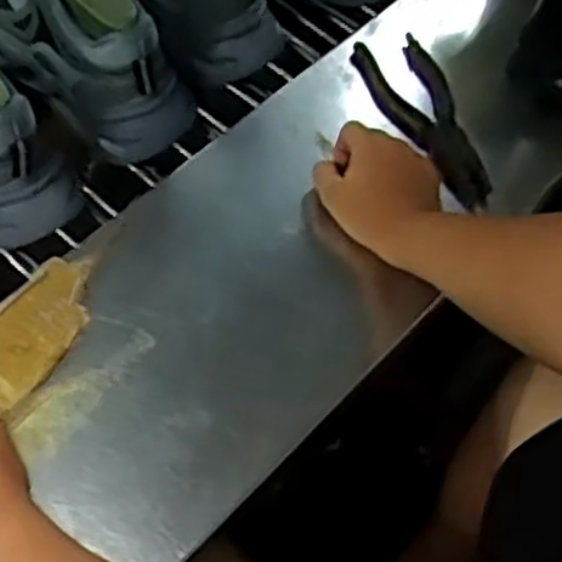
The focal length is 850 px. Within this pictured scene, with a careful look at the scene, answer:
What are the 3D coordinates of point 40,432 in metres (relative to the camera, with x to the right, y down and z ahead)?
(-0.173, 0.109, 0.602)

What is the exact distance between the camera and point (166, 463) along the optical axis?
59.6 centimetres

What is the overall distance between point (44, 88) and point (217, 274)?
27.7cm

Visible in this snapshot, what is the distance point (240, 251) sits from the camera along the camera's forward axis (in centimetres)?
69.0

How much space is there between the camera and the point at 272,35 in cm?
82.2

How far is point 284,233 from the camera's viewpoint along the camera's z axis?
719 millimetres

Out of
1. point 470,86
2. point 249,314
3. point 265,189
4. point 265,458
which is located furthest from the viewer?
point 470,86

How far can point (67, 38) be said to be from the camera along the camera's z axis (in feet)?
2.331

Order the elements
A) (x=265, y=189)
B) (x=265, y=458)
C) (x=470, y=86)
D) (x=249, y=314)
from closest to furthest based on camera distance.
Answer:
(x=265, y=458) < (x=249, y=314) < (x=265, y=189) < (x=470, y=86)

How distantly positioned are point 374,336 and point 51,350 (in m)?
0.248

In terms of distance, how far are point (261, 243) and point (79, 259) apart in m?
0.149

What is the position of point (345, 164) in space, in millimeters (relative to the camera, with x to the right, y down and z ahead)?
(54, -99, 737)

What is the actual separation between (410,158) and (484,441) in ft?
0.928

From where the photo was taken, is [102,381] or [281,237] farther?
[281,237]

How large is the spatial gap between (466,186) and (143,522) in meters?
0.399

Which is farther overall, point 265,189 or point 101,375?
point 265,189

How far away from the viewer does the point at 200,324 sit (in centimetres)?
65.1

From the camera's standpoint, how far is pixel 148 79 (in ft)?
2.355

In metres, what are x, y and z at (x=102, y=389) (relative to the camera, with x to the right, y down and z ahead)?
(-0.132, 0.080, 0.622)

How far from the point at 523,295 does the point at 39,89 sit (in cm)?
51.6

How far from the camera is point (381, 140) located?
746mm

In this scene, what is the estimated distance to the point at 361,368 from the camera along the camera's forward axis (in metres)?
0.646

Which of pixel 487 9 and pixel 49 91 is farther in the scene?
pixel 487 9
